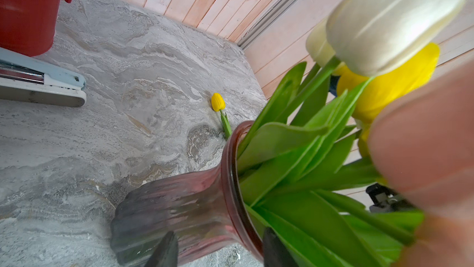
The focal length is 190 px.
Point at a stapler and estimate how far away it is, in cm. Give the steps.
Position in the image: (9, 75)
Edge pixels: (19, 100), (27, 56)
Apparent size = √((27 - 19)² + (100 - 56)²) = 45 px
Real size ≈ 4.9 cm
Distance from the camera = focal length · real size / apparent size = 190 · 4.9 / 45 = 20.7 cm
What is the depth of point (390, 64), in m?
0.074
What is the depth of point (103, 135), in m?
0.272
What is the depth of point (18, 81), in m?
0.205
